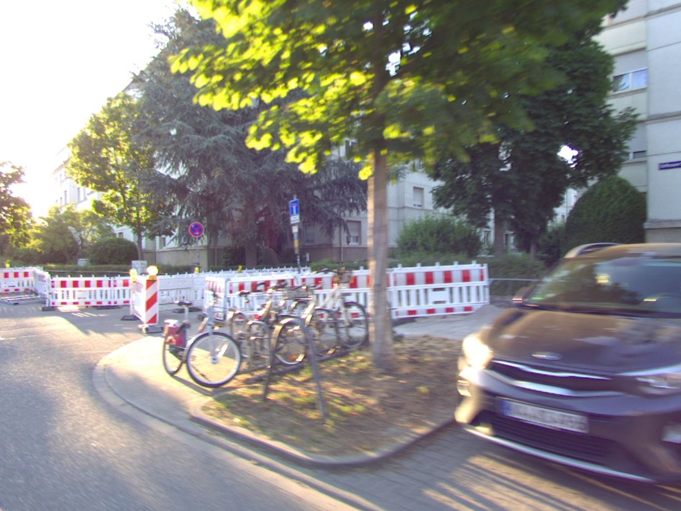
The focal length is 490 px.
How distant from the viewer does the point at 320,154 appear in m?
6.01

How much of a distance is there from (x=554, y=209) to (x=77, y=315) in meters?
14.4

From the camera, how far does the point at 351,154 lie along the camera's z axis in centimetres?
538

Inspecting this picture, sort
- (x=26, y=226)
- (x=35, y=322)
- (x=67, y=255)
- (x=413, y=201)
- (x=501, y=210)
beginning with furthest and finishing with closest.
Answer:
(x=67, y=255), (x=413, y=201), (x=26, y=226), (x=35, y=322), (x=501, y=210)

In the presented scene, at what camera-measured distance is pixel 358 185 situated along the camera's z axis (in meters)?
26.9

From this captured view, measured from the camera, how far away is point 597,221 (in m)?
17.0

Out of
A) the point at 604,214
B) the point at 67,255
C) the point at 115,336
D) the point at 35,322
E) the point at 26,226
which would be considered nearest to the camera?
the point at 115,336

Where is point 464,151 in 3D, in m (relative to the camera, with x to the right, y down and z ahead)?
(1.58, -1.27, 6.08)

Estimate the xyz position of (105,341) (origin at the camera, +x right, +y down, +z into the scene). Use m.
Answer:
(-4.71, 1.69, 10.19)

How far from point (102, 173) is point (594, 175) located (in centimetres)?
2255

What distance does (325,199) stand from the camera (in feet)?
96.6

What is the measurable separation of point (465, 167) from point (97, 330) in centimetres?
952

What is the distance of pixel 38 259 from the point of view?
46.2 meters

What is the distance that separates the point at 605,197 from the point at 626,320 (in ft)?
54.4

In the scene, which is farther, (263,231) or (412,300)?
(263,231)

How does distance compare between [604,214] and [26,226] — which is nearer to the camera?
[604,214]

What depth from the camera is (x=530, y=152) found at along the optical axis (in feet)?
36.8

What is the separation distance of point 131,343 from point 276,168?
41.2ft

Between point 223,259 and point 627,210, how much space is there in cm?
2197

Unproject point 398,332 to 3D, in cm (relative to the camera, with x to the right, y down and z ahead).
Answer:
(105, 135, 872)

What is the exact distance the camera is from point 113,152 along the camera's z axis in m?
27.3

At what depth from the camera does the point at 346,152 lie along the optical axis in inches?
213

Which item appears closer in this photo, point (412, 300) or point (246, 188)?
point (412, 300)
